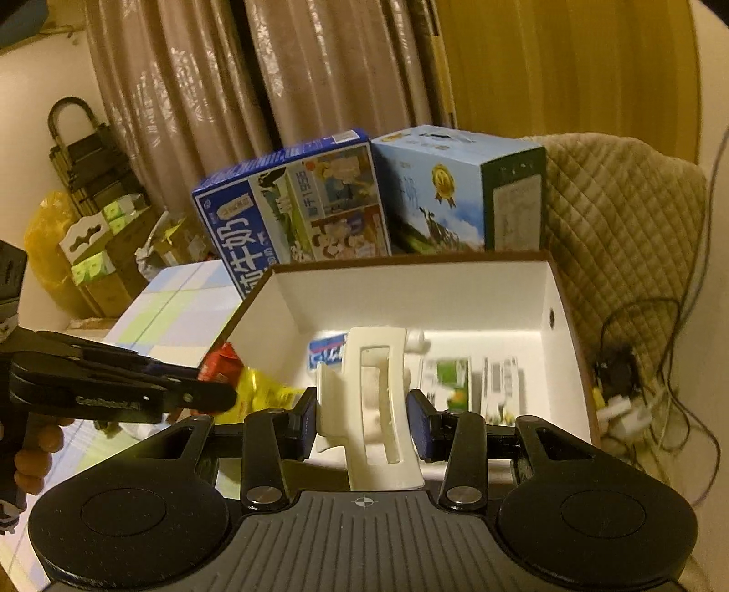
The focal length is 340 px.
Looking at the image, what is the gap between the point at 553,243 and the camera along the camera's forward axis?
1.676ft

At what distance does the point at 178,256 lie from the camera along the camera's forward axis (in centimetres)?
114.7

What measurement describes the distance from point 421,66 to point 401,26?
179 mm

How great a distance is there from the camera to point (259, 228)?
0.502 m

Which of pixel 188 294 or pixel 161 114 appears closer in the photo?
pixel 188 294

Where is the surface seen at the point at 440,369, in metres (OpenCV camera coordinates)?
(0.080, 0.058, 0.353)

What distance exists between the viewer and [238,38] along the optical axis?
1.040 metres

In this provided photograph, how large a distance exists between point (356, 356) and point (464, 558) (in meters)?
0.116

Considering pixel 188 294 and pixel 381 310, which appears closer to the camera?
pixel 381 310

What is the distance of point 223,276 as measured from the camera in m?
0.689

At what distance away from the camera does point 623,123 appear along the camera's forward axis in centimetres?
39.0

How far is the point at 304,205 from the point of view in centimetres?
49.2

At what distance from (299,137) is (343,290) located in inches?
47.16

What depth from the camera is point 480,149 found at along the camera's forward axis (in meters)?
0.373

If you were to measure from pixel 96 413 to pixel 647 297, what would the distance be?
2.593 feet

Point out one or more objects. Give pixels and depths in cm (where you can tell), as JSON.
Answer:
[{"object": "yellow bag", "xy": [46, 241]}, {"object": "red packet", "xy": [221, 364], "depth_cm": 21.1}, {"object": "yellow wrapper", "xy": [259, 391], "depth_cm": 34.9}]

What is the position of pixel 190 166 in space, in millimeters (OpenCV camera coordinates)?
(-894, -760, 1477)

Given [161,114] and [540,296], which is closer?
[540,296]
